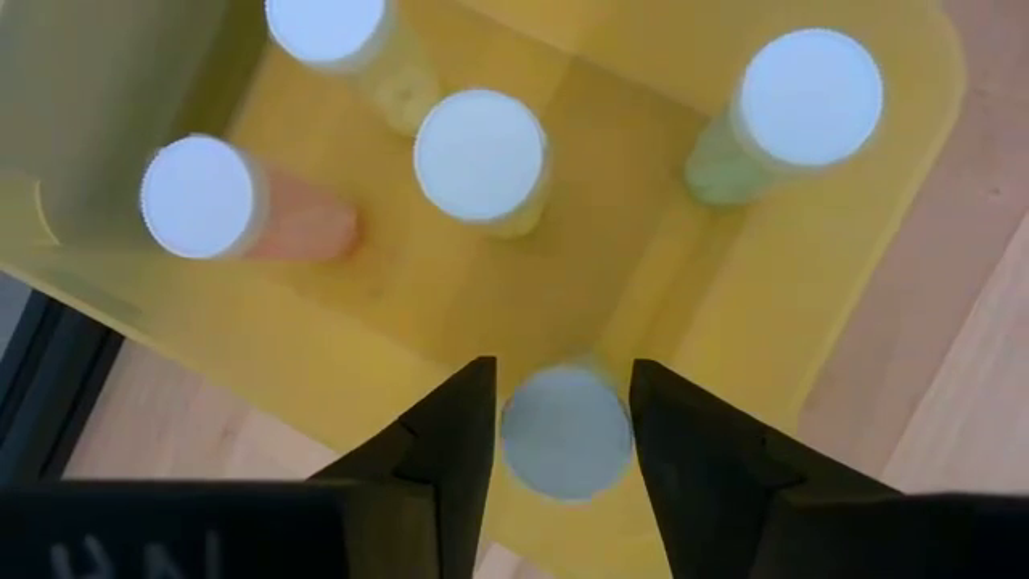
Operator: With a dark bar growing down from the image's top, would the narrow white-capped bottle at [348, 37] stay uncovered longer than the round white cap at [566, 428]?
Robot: no
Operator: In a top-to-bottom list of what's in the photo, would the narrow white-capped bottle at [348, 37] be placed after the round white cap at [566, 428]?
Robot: no
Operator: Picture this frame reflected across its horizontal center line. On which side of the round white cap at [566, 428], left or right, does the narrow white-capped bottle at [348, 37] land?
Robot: left
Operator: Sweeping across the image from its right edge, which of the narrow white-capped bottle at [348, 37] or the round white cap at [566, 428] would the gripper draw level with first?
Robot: the round white cap
